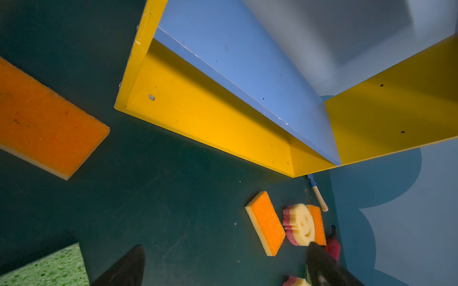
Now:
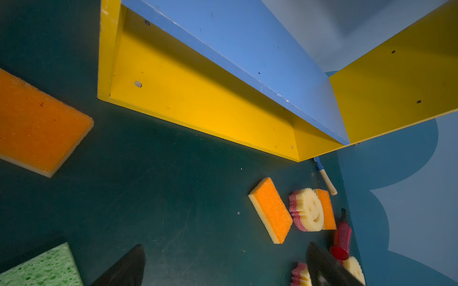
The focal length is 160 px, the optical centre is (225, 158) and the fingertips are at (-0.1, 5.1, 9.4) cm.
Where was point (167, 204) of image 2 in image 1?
[170, 211]
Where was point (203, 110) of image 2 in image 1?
[208, 124]
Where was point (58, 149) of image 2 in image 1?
[77, 155]
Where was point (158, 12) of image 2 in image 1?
[183, 47]
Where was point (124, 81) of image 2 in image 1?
[140, 94]
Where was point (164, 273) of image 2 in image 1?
[164, 279]
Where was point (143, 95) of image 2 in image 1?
[155, 107]
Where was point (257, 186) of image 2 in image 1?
[253, 199]
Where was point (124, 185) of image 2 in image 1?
[132, 191]
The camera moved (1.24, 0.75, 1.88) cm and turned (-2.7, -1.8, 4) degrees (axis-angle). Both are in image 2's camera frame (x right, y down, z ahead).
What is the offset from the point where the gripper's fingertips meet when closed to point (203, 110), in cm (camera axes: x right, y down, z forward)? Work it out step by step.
Match in image 1: (208, 124)
Lens distortion: small
Corrected for the turn = (208, 124) rotated by (2.7, 1.8, -4) degrees = (210, 117)
Parallax in x = 210 - 203 = 7 px, too small to triangulate
Estimated depth: about 30.9 cm
Right of the camera: about -4.2 cm
Down from the camera: about -8.8 cm
Offset = (right, down, depth) - fingertips = (-4.2, -8.8, 30.9) - (-0.1, 5.1, 9.4) = (-4.1, -13.9, 21.5) cm
Would closing now pinch that exact spot? no
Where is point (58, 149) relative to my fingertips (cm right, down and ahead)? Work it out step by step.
Match in image 1: (77, 155)
Lens distortion: small
Corrected for the turn = (77, 155) rotated by (2.7, 1.8, -4) degrees = (86, 158)
Parallax in x = 86 - 58 = 28 px
Pixels from centre = 86 - 225 = -139 px
Depth = (focal length * move right - pixels from centre * move ahead) / parallax = (160 * 1.24 - (-139) * 1.88) / 28 = (198.4 - (-261.32)) / 28 = 459.72 / 28 = 16.4 cm
Right of the camera = (x - centre x) * depth / focal length = (58 - 225) * 16.4 / 160 = -17.1 cm
Down from the camera = (y - centre y) * depth / focal length = (149 - 158) * 16.4 / 160 = -0.9 cm
Offset = (right, down, depth) - fingertips = (-17.1, -0.9, 16.4) - (-0.1, 5.1, 9.4) = (-17.0, -6.0, 7.0) cm
Would closing now pinch that exact spot? no
